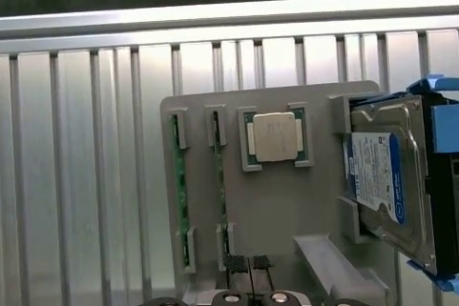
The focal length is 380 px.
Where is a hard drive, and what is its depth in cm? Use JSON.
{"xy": [406, 143], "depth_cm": 22.4}
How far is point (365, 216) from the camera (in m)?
0.303
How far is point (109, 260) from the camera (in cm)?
35.9
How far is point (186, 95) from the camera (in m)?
0.357
